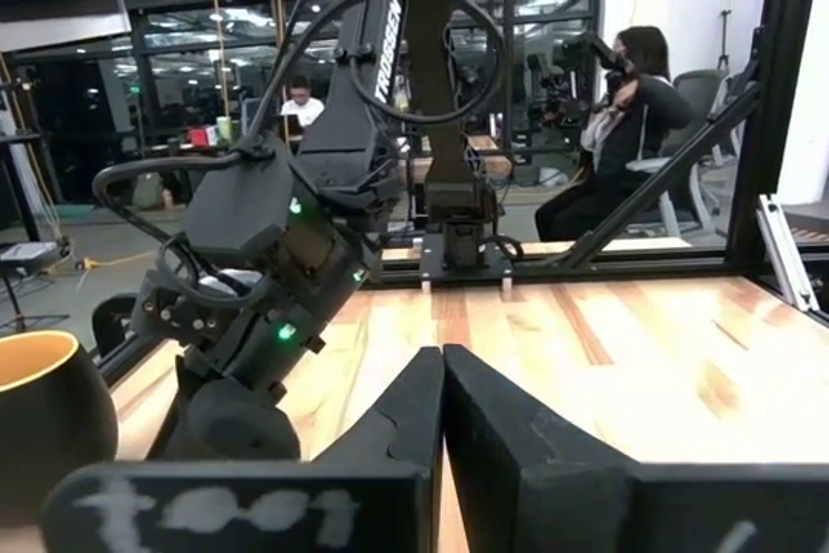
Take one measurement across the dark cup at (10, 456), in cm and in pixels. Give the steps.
Actual span ≈ 12.4 cm
Edge pixels: (9, 337), (12, 524)
Span in the image = √((12 - 9)² + (524 - 337)²) = 187 px
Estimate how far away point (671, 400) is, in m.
0.412
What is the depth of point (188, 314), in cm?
28.6
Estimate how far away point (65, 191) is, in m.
4.293
